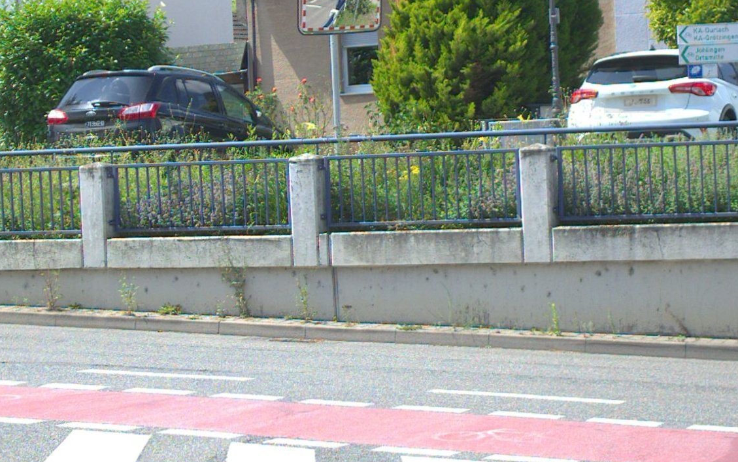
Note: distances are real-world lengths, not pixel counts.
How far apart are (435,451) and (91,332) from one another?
1024 centimetres

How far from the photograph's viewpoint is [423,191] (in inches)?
939

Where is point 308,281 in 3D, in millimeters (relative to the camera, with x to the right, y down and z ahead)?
(-648, 529, 23958)

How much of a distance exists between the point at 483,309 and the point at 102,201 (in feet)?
15.0

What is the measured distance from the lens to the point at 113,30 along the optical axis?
130ft

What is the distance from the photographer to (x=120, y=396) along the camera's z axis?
53.1ft

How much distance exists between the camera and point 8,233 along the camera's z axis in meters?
25.5

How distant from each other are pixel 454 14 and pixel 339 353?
18491 mm

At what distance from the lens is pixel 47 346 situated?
21.0 m

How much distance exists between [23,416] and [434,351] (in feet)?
26.4

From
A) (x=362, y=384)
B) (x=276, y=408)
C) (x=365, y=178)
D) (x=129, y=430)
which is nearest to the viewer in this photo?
(x=129, y=430)

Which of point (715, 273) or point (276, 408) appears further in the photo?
point (715, 273)

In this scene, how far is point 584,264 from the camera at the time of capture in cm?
2285

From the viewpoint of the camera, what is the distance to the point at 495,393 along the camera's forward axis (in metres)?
17.3

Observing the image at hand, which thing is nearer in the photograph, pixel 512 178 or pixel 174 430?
pixel 174 430

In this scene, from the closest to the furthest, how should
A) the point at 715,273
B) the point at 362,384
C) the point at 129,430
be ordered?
the point at 129,430 < the point at 362,384 < the point at 715,273

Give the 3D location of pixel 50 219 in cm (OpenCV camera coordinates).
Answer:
(-367, -13, 2566)

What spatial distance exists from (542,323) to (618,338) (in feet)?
3.18

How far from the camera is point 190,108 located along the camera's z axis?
26.4 m

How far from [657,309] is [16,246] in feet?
24.3

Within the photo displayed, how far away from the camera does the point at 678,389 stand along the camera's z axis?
60.3 feet

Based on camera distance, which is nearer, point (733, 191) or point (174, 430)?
point (174, 430)

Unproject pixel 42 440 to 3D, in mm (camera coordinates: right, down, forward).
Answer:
(-1974, 1252, 13459)
